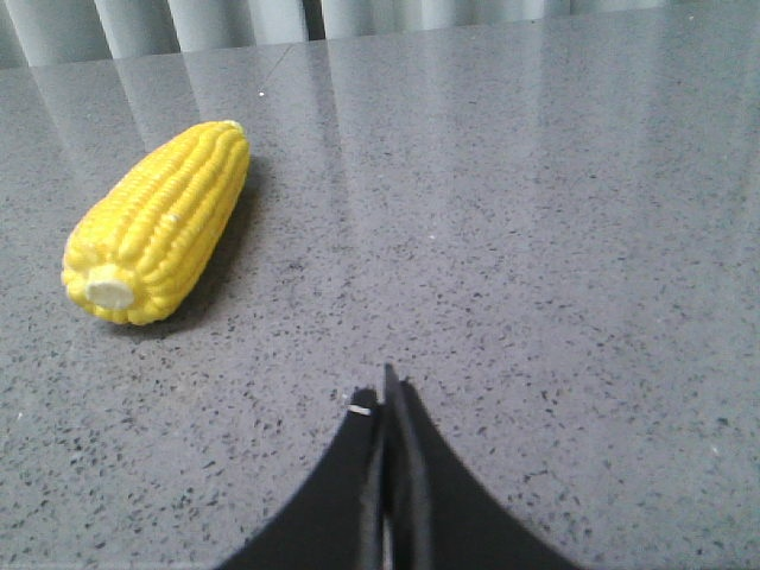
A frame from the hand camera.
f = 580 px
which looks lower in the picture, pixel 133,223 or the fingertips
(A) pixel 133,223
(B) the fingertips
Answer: (B) the fingertips
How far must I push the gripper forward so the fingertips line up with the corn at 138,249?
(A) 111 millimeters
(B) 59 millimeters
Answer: (A) 111 millimeters
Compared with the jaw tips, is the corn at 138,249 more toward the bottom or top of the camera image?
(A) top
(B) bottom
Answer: (A) top
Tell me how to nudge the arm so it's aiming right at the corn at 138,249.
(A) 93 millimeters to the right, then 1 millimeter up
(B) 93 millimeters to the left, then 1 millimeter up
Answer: (B) 93 millimeters to the left, then 1 millimeter up
